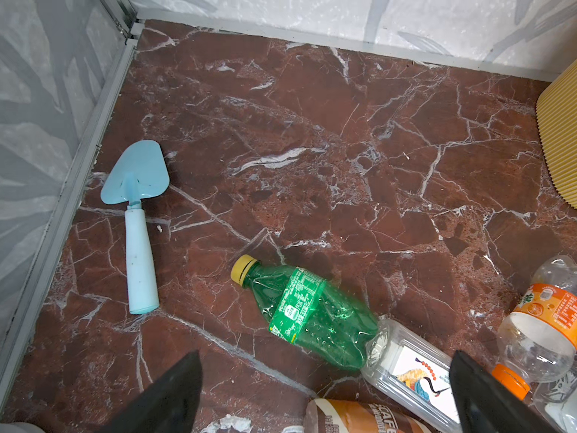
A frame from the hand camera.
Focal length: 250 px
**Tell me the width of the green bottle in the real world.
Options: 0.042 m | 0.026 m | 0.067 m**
0.067 m

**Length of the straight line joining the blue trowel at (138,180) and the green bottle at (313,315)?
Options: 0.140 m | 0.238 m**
0.238 m

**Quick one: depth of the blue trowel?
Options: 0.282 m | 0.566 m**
0.282 m

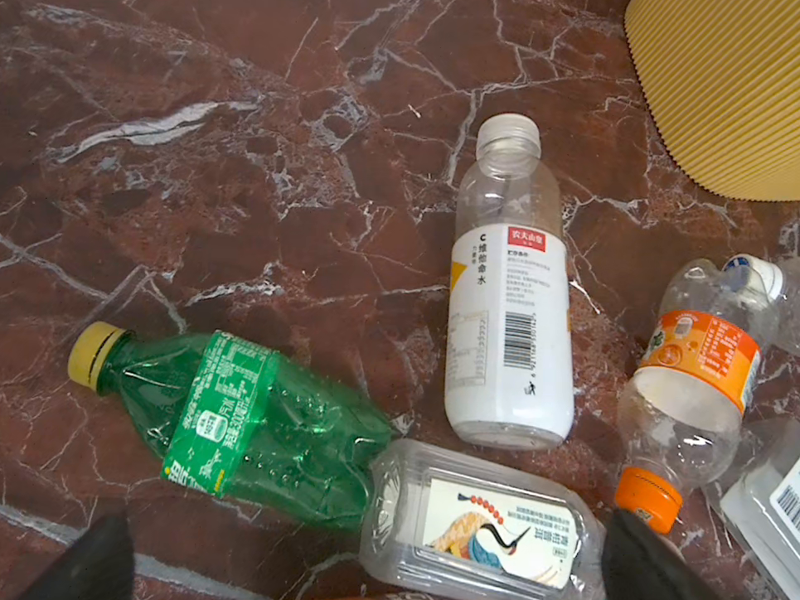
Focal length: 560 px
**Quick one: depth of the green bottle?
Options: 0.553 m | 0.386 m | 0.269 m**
0.269 m

